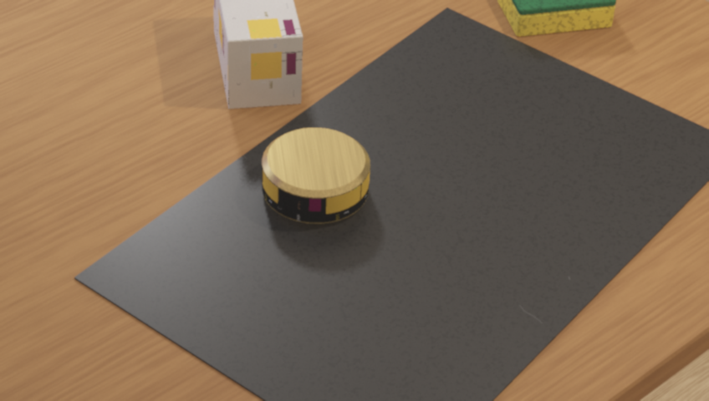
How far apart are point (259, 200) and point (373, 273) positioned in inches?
4.70

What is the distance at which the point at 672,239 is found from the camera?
1232 mm

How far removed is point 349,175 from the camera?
47.90 inches

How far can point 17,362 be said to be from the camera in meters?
1.103

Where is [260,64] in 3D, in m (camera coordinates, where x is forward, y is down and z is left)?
(1.306, -0.113, 0.078)

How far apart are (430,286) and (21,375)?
1.005 feet

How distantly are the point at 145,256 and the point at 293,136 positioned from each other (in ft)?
0.512

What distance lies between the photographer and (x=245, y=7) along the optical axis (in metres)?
1.323

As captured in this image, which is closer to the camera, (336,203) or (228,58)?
(336,203)

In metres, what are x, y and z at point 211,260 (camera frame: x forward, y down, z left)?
(1.188, 0.045, 0.109)

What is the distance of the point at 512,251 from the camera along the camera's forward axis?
1210mm

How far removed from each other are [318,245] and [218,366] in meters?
0.146

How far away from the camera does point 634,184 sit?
1.278 m

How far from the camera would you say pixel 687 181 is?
50.53 inches

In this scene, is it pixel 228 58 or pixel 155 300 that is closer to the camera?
pixel 155 300

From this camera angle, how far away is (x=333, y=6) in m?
1.455

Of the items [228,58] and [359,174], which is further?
[228,58]
